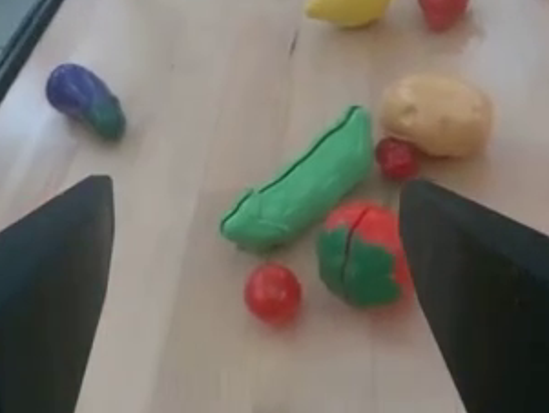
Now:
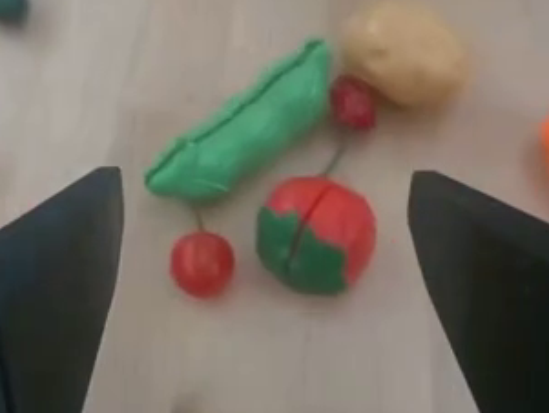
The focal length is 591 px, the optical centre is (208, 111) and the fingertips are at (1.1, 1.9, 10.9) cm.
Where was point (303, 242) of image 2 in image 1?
[354, 248]
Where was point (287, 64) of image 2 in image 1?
[332, 127]
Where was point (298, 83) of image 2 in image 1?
[344, 142]
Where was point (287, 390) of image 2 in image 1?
[358, 402]
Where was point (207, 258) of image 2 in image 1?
[275, 286]
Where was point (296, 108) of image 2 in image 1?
[346, 164]
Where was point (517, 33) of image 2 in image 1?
[538, 97]
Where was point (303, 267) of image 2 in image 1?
[357, 274]
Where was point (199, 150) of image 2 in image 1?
[263, 198]
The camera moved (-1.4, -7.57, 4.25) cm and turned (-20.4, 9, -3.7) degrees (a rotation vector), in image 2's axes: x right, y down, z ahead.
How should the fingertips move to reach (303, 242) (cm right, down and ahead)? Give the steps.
Same point in image 1: (354, 248)
Lens distortion: small
Corrected for the turn = (354, 248) rotated by (20.4, -9, 3.7) degrees = (254, 40)
Shift in y = 40 - 242 = -202 px
Pixels from centre = 40 - 111 = -71 px
Depth = (focal length × move down - pixels from centre × move ahead) / shift = (591 × (-7.57) - (-71) × 4.25) / (-202) = (-4473.87 - (-301.75)) / (-202) = -4172.12 / (-202) = 20.7 cm
Right of the camera = (x - centre x) × depth / focal length = (303 - 208) × 20.7 / 591 = 3.3 cm
Down from the camera = (y - centre y) × depth / focal length = (242 - 111) × 20.7 / 591 = 4.6 cm
From the fingertips = (right, down, depth) - fingertips = (3.3, 4.6, 20.7) - (1.1, 1.9, 10.9) = (2.2, 2.7, 9.8) cm
Between the fingers? no
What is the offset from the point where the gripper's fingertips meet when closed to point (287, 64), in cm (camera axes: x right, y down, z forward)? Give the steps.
Same point in image 1: (332, 127)
Lens distortion: small
Corrected for the turn = (332, 127) rotated by (20.4, -9, 3.7) degrees = (246, -84)
Shift in y = -84 - 64 = -148 px
Pixels from centre = -84 - 111 = -195 px
Depth = (focal length × move down - pixels from centre × move ahead) / shift = (591 × (-7.57) - (-195) × 4.25) / (-148) = (-4473.87 - (-828.75)) / (-148) = -3645.12 / (-148) = 24.6 cm
Right of the camera = (x - centre x) × depth / focal length = (287 - 208) × 24.6 / 591 = 3.3 cm
Down from the camera = (y - centre y) × depth / focal length = (64 - 111) × 24.6 / 591 = -2.0 cm
From the fingertips = (right, down, depth) - fingertips = (3.3, -2.0, 24.6) - (1.1, 1.9, 10.9) = (2.2, -3.9, 13.7) cm
Between the fingers? no
